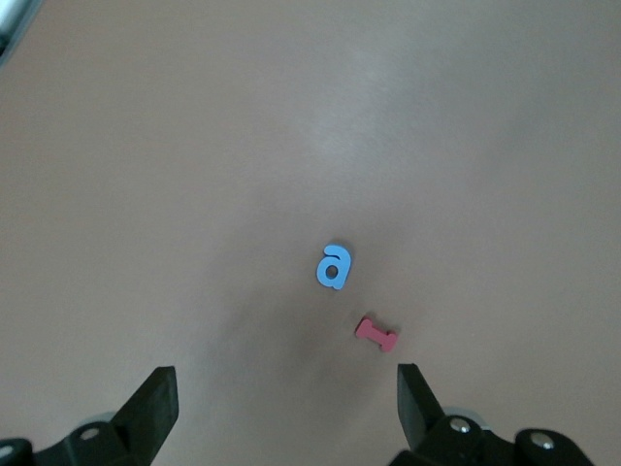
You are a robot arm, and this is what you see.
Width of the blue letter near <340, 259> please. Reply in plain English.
The physical width of the blue letter near <340, 259> comes out to 2.4 centimeters.
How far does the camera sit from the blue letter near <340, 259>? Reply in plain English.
The blue letter near <340, 259> is at a depth of 29.8 centimeters.
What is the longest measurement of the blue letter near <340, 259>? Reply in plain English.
Taking its longest dimension, the blue letter near <340, 259> measures about 3.4 centimeters.
